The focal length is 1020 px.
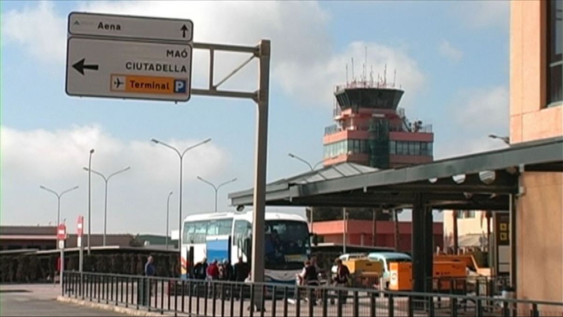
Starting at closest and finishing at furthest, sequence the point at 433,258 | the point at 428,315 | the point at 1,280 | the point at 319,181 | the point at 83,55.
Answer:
the point at 428,315 → the point at 83,55 → the point at 319,181 → the point at 433,258 → the point at 1,280

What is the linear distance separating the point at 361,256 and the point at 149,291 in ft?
91.1

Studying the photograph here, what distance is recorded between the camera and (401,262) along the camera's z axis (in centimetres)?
4112

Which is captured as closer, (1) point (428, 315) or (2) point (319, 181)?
(1) point (428, 315)

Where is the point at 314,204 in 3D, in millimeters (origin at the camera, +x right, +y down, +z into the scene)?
(1141, 1610, 35844)

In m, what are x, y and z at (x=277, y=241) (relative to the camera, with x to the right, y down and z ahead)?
(-0.14, 3.34, 41.44)

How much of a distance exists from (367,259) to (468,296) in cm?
3447

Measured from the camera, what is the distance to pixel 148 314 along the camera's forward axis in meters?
27.5

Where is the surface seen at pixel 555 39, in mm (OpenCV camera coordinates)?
(6291, -2739, 23531)

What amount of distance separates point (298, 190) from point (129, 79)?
913cm

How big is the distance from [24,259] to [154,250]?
12641 millimetres

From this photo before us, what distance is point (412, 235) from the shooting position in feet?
107

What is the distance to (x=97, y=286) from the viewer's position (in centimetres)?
3350

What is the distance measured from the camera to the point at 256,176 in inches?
1017

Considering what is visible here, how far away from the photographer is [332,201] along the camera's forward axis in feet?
114

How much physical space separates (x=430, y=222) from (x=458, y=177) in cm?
915

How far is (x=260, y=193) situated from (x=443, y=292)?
33.3 ft

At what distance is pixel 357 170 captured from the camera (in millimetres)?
35188

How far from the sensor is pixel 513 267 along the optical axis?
82.5 feet

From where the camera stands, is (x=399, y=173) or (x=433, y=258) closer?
(x=399, y=173)

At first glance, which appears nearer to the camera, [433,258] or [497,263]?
[497,263]

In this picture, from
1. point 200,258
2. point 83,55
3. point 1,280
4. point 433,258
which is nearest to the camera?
point 83,55

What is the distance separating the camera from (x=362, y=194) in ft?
106
